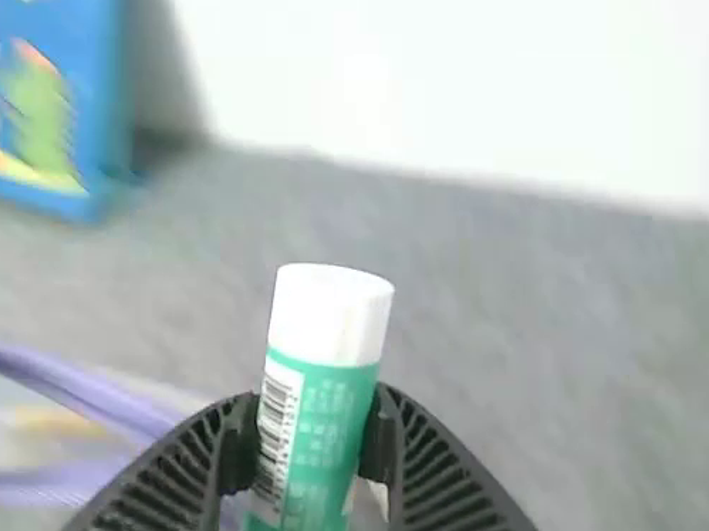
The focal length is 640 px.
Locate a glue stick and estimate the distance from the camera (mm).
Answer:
(321, 369), 118 mm

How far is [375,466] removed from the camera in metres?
0.12

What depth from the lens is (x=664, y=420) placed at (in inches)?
13.66

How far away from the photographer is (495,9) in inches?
17.65

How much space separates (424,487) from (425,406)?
0.919 ft

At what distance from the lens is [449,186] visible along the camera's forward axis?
53.2cm

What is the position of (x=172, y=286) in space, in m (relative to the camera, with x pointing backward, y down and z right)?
(-0.480, 0.016, -0.137)

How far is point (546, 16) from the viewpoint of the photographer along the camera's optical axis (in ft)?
1.43

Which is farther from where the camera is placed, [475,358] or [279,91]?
[279,91]

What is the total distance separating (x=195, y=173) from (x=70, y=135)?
10.8 cm

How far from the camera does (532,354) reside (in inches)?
15.40

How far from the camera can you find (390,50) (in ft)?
1.64

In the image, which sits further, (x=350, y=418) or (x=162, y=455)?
(x=350, y=418)

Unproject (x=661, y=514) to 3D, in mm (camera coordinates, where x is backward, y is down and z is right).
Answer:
(-309, 121, 148)

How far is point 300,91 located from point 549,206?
0.23 m

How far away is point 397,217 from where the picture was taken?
51.0 cm

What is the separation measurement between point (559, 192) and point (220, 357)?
0.29 m

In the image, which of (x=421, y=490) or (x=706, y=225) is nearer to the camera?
(x=421, y=490)
